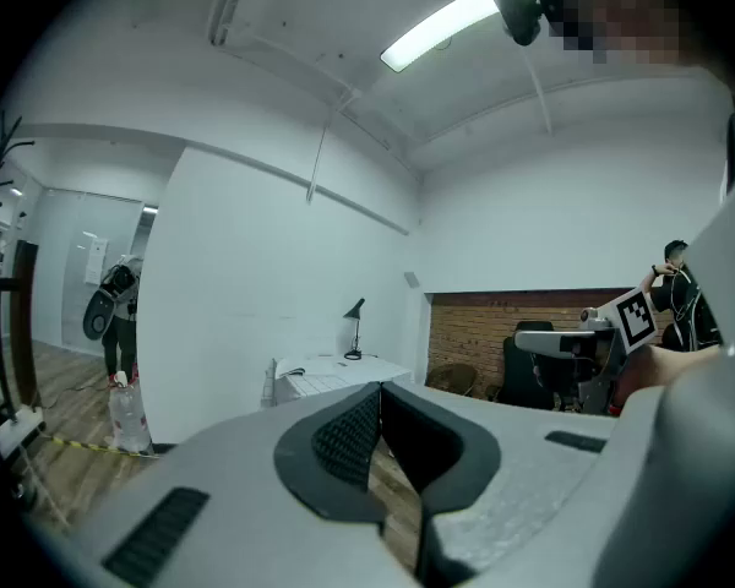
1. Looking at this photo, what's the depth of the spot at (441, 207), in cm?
About 206.9 cm
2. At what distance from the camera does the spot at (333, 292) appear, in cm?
About 158.4 cm
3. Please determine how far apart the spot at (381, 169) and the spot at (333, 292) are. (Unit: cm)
About 150.8 cm
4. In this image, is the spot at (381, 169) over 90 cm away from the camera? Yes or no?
Yes
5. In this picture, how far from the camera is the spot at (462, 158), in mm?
About 1880 mm
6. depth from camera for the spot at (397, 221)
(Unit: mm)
About 2036 mm
